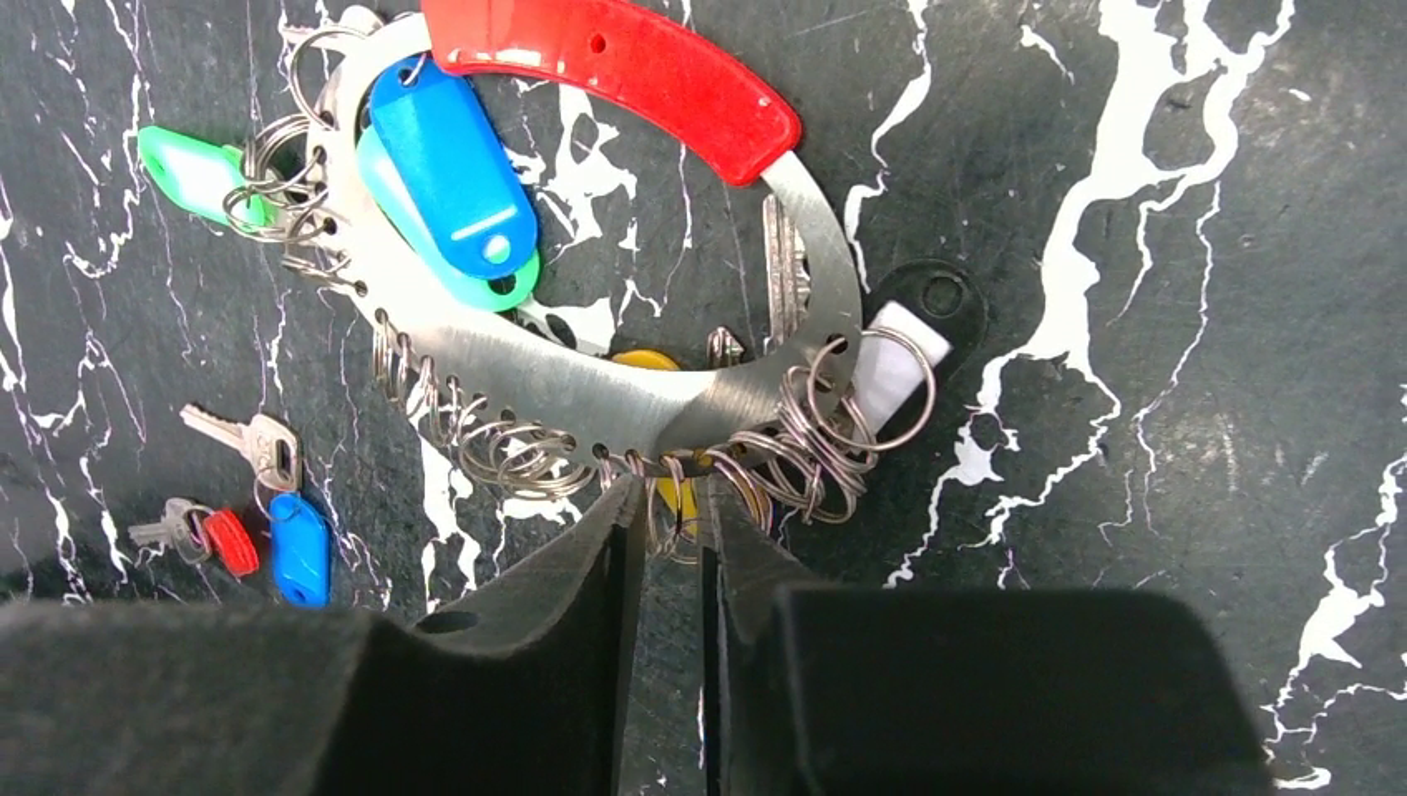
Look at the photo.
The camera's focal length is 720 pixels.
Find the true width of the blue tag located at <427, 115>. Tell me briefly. Around 2.2 centimeters across.
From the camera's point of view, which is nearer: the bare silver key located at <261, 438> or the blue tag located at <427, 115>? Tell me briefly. That's the blue tag.
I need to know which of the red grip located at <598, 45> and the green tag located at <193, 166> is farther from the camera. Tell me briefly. It would be the green tag.
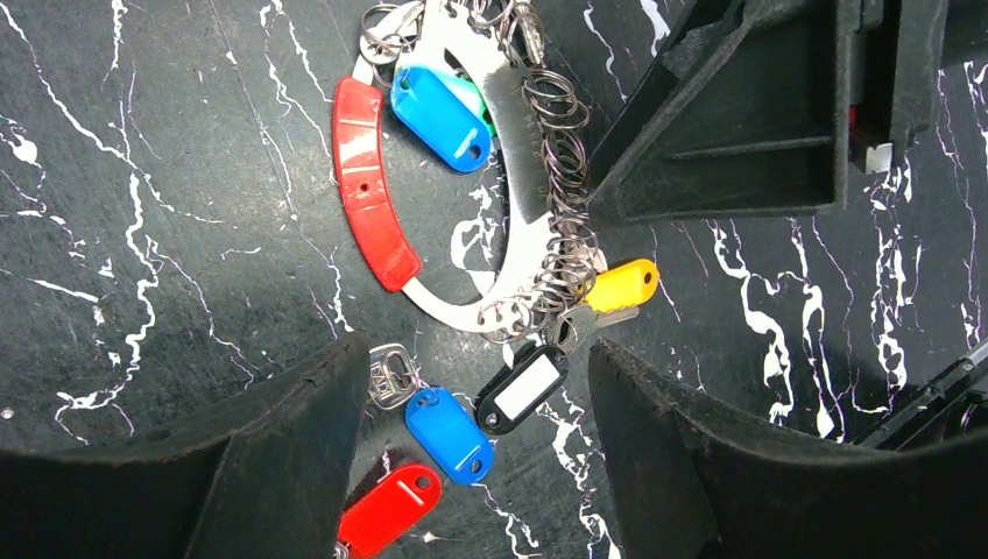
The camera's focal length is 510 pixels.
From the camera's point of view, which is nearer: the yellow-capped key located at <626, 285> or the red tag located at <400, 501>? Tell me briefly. That's the red tag.
